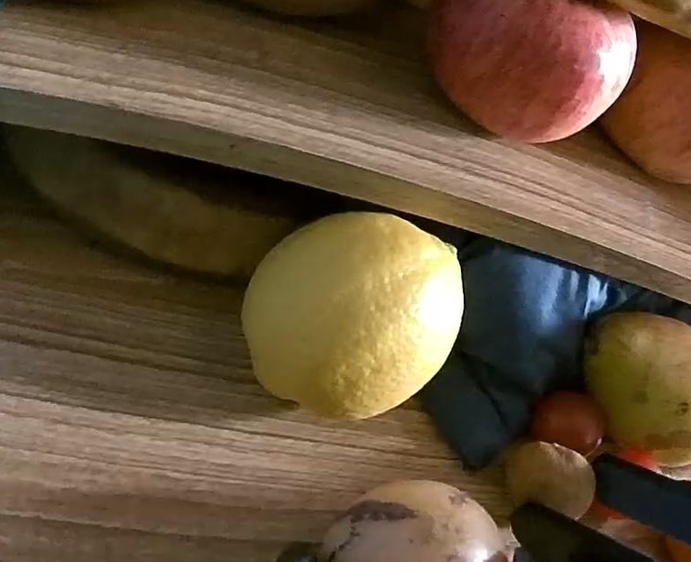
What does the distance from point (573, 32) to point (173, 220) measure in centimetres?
12.5

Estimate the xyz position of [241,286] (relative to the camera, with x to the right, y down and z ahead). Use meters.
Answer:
(-0.034, 0.001, 0.219)

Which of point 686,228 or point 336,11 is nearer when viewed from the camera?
point 336,11

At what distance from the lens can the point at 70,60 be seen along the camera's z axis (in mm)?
159

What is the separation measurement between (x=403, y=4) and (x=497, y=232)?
0.302 feet

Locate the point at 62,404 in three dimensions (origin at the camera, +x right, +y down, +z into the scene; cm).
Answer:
(-8.0, 3.2, 17.3)

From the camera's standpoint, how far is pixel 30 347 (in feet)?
0.589

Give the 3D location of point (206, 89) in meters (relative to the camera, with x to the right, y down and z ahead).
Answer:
(-0.037, -0.051, 0.170)

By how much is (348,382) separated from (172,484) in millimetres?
56

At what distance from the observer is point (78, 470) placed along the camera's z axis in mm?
164

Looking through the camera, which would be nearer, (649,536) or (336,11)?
(336,11)

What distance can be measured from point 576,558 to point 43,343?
0.154 metres

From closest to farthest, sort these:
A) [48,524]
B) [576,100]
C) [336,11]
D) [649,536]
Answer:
[48,524], [576,100], [336,11], [649,536]

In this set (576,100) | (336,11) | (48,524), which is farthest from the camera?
(336,11)

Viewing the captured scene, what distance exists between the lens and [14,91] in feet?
0.489

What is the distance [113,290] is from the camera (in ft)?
0.658

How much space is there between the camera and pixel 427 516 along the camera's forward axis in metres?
0.135

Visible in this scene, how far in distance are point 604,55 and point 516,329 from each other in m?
0.089

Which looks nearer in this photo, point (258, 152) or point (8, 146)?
point (258, 152)

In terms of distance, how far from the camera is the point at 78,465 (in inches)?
6.50

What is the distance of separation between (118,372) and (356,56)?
0.118 m

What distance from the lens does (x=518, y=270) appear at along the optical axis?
0.665 ft

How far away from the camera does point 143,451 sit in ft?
0.573
